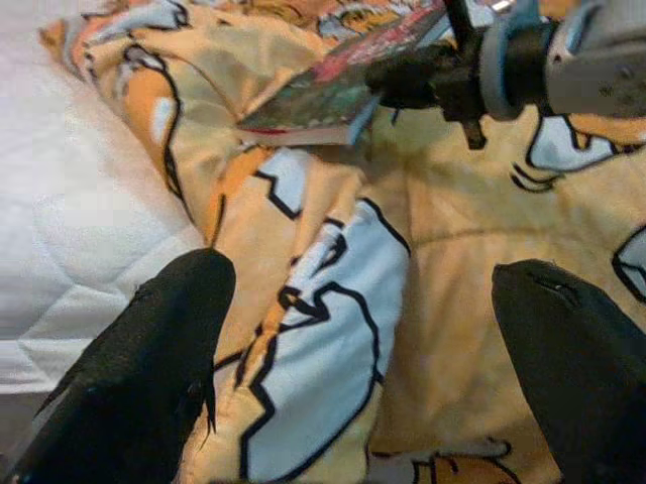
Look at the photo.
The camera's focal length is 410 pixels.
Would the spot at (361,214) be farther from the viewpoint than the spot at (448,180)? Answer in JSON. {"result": false}
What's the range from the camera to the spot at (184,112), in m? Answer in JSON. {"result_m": 0.364}
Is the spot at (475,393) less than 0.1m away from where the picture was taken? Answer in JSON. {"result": false}
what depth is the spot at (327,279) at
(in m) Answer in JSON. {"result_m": 0.273}
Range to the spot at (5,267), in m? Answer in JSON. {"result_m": 0.357}
